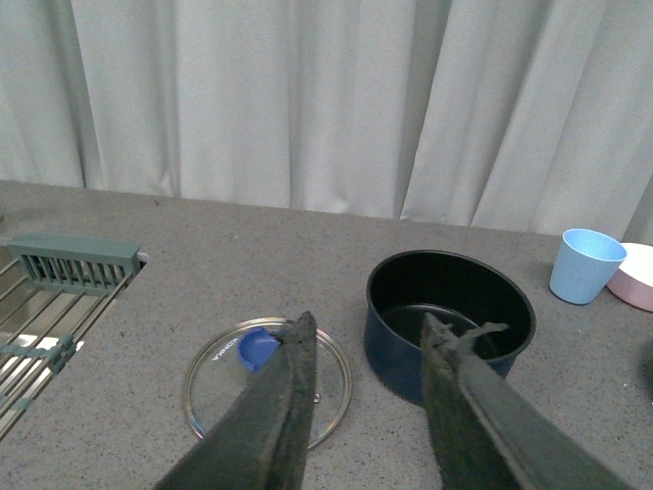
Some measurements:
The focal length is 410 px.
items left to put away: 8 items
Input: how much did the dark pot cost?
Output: i can't tell what the pot cost from a photo.
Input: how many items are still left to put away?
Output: there are 8 items left to put away.
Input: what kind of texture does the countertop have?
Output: fine grey speckles
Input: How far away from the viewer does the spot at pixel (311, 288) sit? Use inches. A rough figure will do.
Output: ~22 inches
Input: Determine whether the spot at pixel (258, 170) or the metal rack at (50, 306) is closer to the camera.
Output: The metal rack at (50, 306)
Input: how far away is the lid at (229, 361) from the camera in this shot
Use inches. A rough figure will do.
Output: ~17 inches
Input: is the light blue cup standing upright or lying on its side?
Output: the light blue cup is standing upright.
